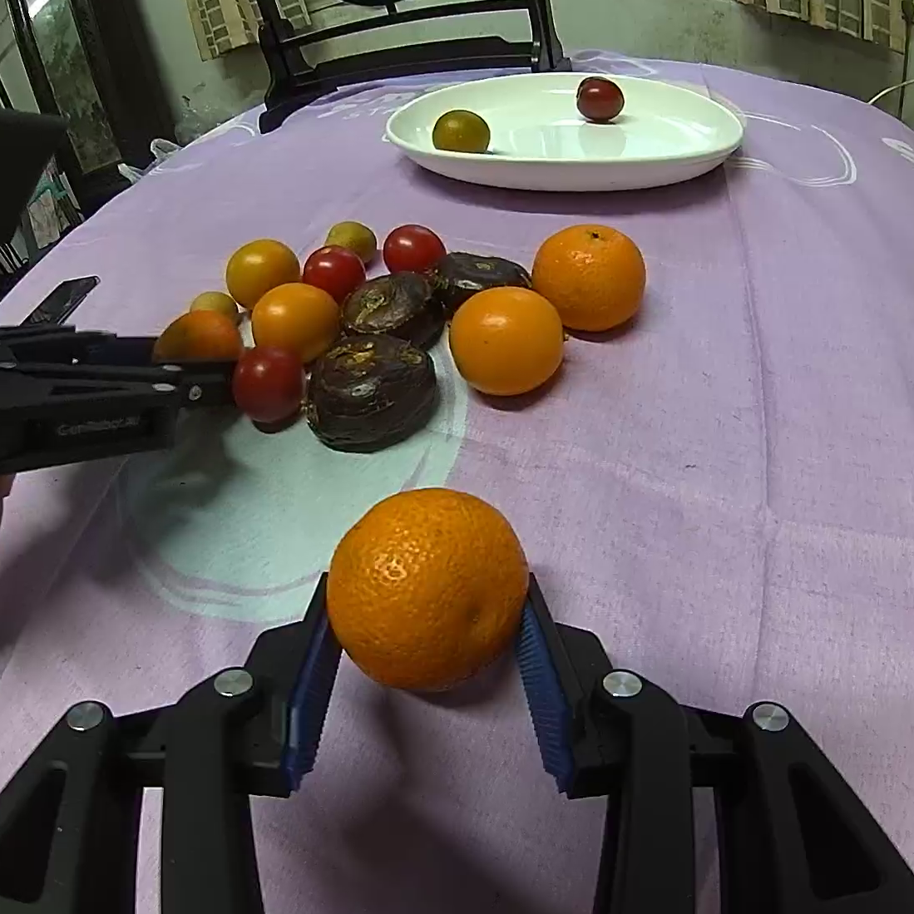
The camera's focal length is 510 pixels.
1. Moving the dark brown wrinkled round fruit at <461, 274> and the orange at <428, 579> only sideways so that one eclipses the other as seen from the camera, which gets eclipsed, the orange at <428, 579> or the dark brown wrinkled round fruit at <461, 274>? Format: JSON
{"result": "the dark brown wrinkled round fruit"}
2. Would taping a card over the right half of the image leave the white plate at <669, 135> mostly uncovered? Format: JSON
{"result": "no"}
